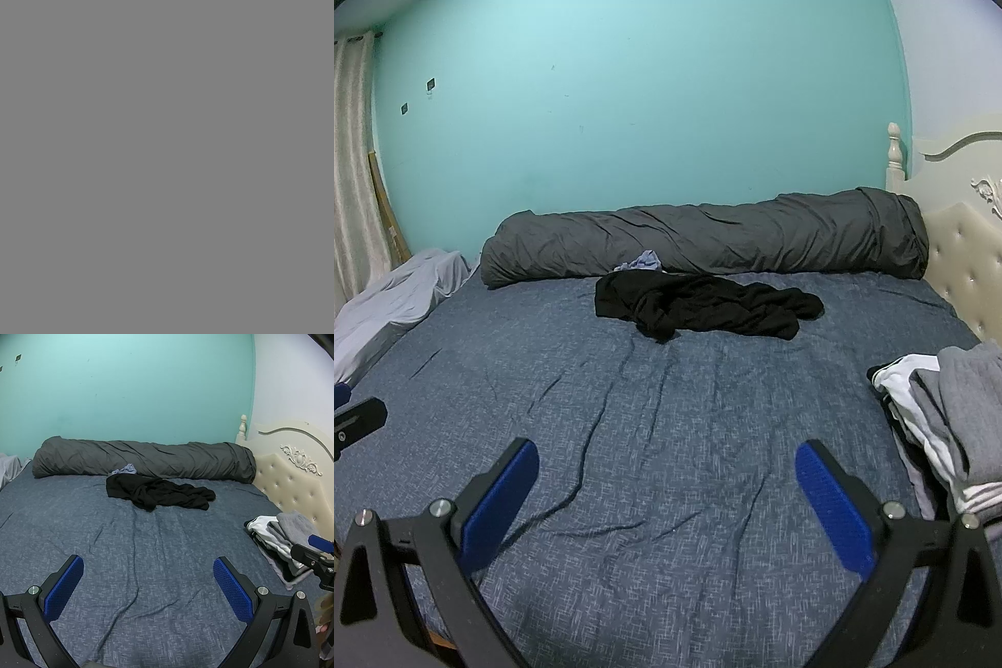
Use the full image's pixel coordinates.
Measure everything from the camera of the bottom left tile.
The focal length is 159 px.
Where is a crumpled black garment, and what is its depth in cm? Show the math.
Pixel: (160, 492)
Opposite edges: (105, 487), (208, 502)
Size in pixels = sqrt((208 - 105)**2 + (502 - 487)**2) = 104 px
Real size ~ 57.9 cm
Depth = focal length * real size / size in pixels = 159 * 57.9 / 104 = 88.5 cm
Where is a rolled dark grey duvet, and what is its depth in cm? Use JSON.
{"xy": [144, 460], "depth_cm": 105.0}
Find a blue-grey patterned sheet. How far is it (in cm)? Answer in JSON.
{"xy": [121, 544], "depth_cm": 57.9}
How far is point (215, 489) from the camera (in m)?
1.013
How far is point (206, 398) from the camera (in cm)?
103.4
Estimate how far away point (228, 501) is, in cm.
90.4
